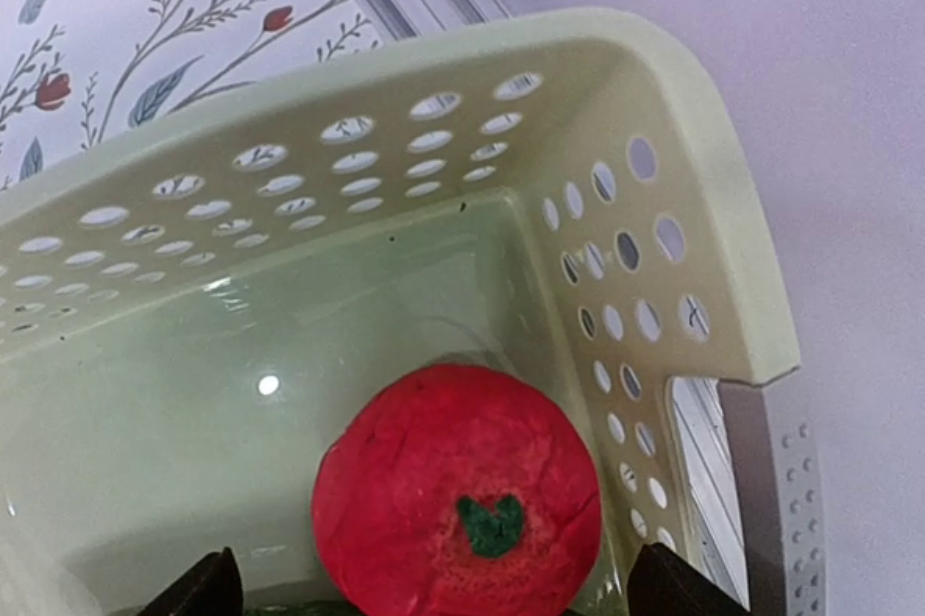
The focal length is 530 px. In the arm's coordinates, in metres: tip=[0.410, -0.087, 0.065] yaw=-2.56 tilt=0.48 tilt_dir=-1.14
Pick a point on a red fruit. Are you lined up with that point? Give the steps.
Red fruit: at (454, 502)
Spot straight below the gripper: (434, 581)
Error right in the picture ≈ 0.003 m
Error up in the picture ≈ 0.019 m
Picture right, in the arm's axes = (cos(yaw), sin(yaw)) = (cos(-2.56), sin(-2.56)) = (-0.836, -0.549)
Picture up, in the arm's axes = (-sin(yaw), cos(yaw)) = (0.549, -0.836)
Move = error right · picture right + error up · picture up = 0.003 · (-0.836, -0.549) + 0.019 · (0.549, -0.836) = (0.008, -0.018) m
Goal = tip + move = (0.410, -0.087) + (0.008, -0.018) = (0.418, -0.105) m
Distance to move = √(0.008² + (-0.018)²) = 0.01970 m
Lined up (within 0.02 m)? 0.01970 < 0.02, so yes
